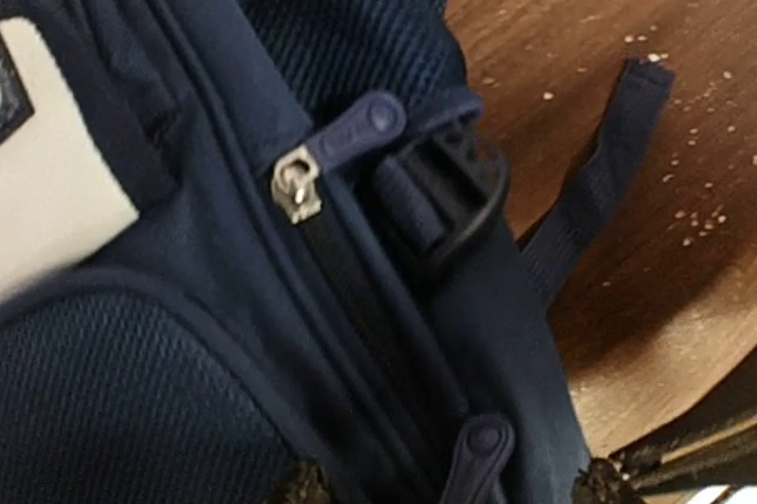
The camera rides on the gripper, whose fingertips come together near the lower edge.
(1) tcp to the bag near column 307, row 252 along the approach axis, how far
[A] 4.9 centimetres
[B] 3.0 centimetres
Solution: [A] 4.9 centimetres
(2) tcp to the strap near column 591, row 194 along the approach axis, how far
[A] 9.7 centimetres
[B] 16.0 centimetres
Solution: [B] 16.0 centimetres
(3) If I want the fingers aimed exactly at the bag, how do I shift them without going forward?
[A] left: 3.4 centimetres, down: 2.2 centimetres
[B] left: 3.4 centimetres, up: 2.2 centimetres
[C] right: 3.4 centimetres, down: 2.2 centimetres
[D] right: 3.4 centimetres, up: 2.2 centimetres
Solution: [B] left: 3.4 centimetres, up: 2.2 centimetres
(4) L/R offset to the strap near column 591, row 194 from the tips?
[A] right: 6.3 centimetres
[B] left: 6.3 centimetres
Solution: [A] right: 6.3 centimetres
